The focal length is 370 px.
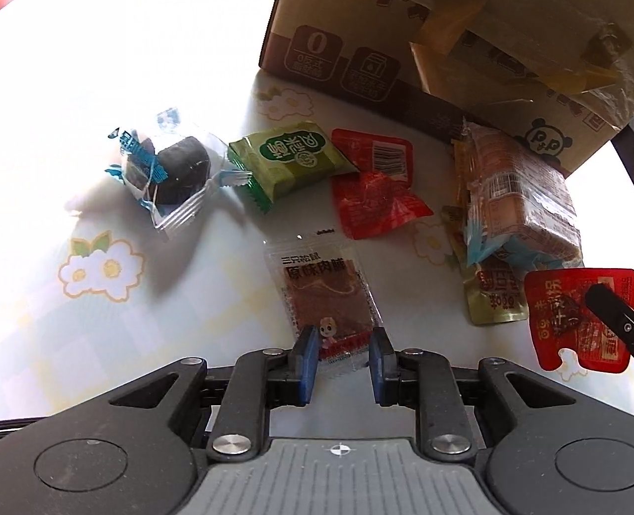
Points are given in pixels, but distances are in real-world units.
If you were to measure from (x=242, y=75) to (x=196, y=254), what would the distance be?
159 mm

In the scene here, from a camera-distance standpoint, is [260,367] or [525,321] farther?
[525,321]

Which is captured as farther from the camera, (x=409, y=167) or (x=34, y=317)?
(x=409, y=167)

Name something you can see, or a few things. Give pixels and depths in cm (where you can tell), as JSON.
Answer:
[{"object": "flowered tablecloth", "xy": [26, 289], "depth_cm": 14.4}, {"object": "green packet", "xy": [294, 163], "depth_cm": 20.6}, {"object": "crumpled red packet", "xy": [373, 185], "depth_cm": 22.0}, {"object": "bread pack", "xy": [517, 205], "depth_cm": 19.5}, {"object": "clear meat-jerky packet", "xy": [326, 304]}, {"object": "cardboard box", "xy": [522, 11], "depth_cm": 17.3}]

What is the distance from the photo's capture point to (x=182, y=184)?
171mm

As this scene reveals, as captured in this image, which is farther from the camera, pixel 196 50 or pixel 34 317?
pixel 196 50

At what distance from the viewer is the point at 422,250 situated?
22.7 cm

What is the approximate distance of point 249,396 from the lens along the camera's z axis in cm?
8.2

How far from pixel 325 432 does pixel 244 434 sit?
10.6 centimetres

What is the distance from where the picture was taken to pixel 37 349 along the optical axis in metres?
0.135

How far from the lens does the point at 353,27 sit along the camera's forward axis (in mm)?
219

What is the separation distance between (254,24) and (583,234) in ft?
1.274

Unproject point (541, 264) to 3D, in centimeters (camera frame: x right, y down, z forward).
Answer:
(15.0, 0.6, 21.7)

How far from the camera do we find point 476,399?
0.092m

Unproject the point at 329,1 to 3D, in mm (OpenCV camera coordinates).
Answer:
(6, -171, 205)

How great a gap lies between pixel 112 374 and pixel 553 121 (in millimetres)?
341

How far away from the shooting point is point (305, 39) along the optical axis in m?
0.234

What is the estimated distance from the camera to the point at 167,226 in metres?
0.162
